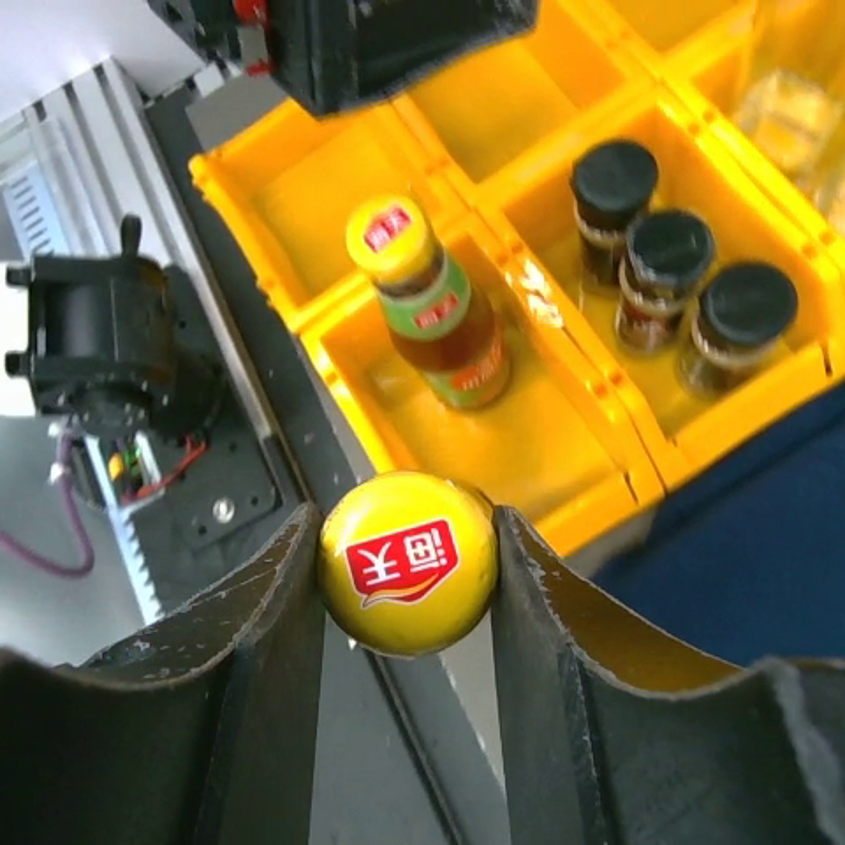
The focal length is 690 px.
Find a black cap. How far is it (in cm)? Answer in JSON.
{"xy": [617, 171], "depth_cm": 32.9}
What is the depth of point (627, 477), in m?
0.361
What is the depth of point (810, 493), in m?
0.348
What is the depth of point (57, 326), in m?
0.335
